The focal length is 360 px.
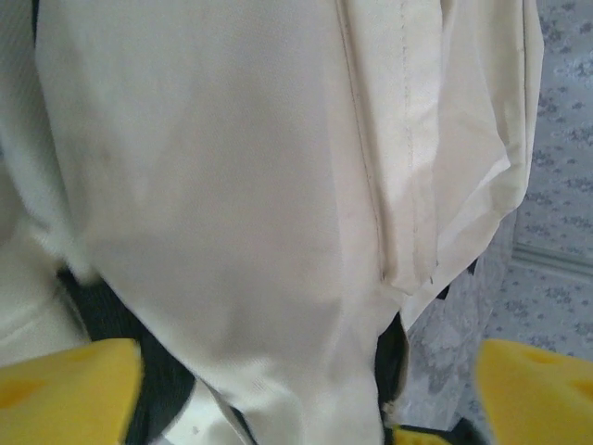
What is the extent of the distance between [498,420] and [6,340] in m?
0.157

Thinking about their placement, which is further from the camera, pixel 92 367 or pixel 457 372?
pixel 457 372

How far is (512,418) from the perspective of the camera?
78 mm

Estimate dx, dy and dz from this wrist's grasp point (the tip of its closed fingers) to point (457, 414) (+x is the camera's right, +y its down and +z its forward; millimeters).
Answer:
(305, 341, 614)

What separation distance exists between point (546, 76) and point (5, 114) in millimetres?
588

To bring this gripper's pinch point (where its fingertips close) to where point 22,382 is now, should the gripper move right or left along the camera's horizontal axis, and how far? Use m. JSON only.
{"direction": "left", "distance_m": 0.057}

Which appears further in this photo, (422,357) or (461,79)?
(422,357)

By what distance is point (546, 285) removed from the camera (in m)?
0.785

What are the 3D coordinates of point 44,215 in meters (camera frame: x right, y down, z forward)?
(-0.091, -0.003, 0.127)

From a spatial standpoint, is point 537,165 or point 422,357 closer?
point 422,357

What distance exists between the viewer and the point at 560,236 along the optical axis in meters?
0.748

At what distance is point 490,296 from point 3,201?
29.69 inches

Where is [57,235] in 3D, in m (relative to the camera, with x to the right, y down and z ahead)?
(-0.089, 0.005, 0.131)

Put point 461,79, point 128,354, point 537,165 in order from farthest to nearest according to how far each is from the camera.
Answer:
point 537,165, point 461,79, point 128,354

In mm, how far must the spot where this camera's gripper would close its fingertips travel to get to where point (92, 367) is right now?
49

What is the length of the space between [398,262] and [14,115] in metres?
0.220

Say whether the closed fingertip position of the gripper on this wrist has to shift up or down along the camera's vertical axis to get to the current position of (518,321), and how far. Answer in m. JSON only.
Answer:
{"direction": "down", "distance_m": 0.174}

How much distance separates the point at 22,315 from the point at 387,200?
0.187 m

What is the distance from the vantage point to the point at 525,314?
769 millimetres

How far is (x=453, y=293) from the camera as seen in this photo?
51.4 cm

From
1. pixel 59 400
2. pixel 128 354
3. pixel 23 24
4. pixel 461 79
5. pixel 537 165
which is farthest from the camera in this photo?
pixel 537 165

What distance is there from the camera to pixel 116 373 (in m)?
0.084

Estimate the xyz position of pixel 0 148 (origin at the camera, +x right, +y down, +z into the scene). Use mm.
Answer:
(-97, -24, 115)

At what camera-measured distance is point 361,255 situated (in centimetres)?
23.0

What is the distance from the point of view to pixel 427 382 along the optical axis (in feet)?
1.691

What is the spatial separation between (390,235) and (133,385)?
183mm

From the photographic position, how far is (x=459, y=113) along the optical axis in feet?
0.906
